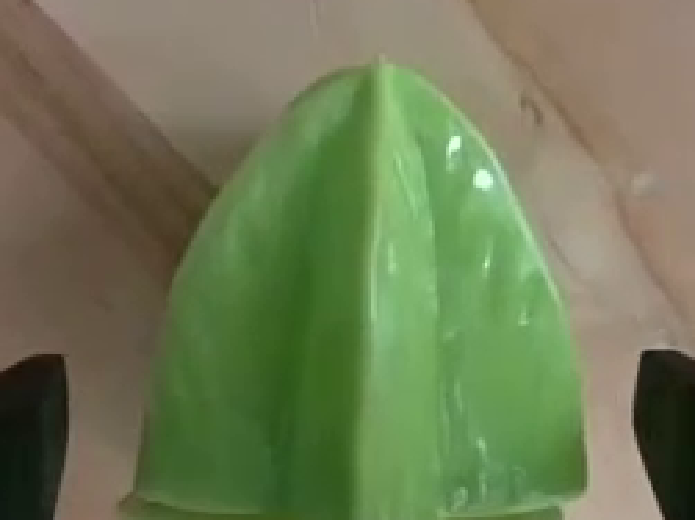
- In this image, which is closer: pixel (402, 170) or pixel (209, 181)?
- Pixel (402, 170).
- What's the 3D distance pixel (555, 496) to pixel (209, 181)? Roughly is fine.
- 55 mm.
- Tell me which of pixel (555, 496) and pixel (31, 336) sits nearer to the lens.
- Pixel (555, 496).
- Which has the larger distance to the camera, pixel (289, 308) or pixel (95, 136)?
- Pixel (95, 136).
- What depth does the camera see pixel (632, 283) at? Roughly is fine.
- 126 mm.
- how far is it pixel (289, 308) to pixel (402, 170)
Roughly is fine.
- 18 mm.
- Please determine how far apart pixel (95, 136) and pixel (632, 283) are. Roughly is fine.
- 75 mm.
